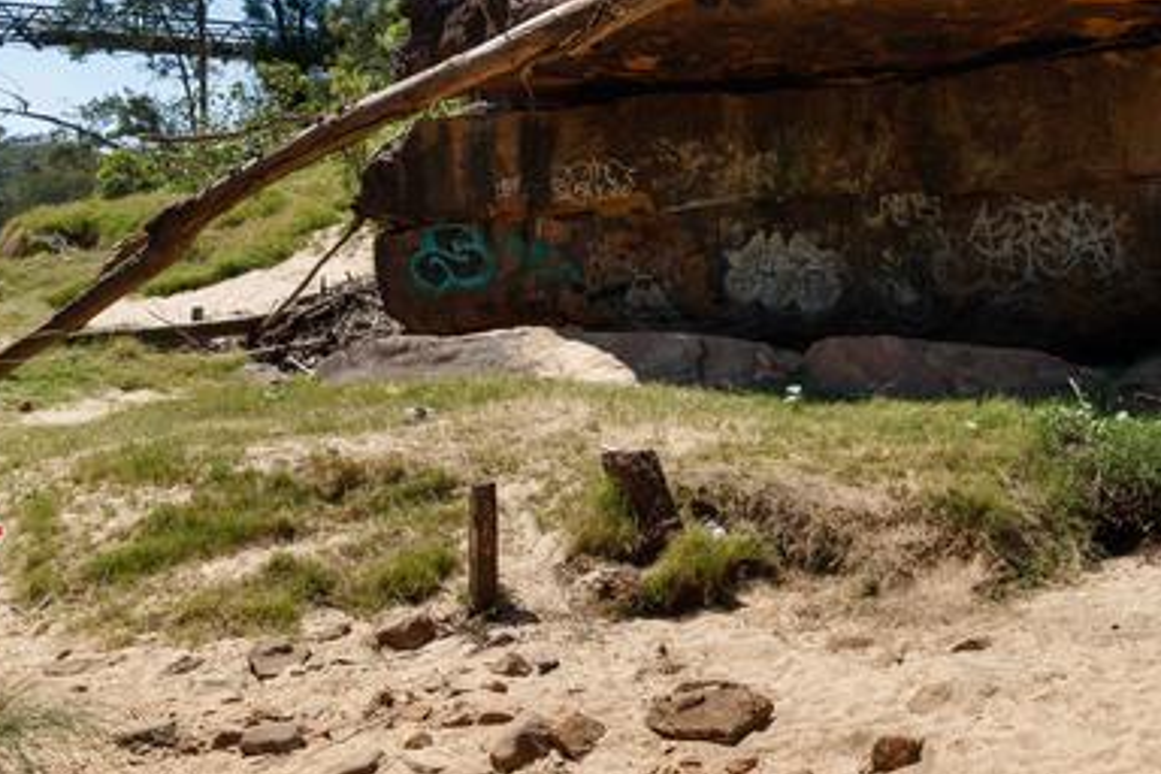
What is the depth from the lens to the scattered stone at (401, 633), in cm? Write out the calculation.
Edge pixels: (373, 645), (437, 620)
Physical span parallel to the image plane ≈ 31.4 cm
Span in the image = √((437 - 373)² + (645 - 620)²) = 69 px
Focal length ≈ 1580 px
Depth = focal length · physical span / span in the image = 1580 · 31.4 / 69 = 719.0 cm
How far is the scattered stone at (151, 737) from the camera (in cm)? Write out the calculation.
Edge pixels: (114, 743), (179, 732)
Physical span parallel to the image plane ≈ 26.0 cm
Span in the image = √((179 - 114)² + (743 - 732)²) = 66 px
Depth = focal length · physical span / span in the image = 1580 · 26.0 / 66 = 622.4 cm
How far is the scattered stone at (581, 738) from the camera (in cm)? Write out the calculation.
Edge pixels: (550, 731), (605, 731)
Physical span parallel to the image plane ≈ 20.5 cm
Span in the image = 605 - 550 = 55 px
Depth = focal length · physical span / span in the image = 1580 · 20.5 / 55 = 588.9 cm
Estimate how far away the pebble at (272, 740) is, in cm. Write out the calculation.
Edge pixels: (238, 741), (305, 736)
Physical span parallel to the image plane ≈ 25.9 cm
Span in the image = √((305 - 238)² + (741 - 736)²) = 67 px
Depth = focal length · physical span / span in the image = 1580 · 25.9 / 67 = 610.8 cm
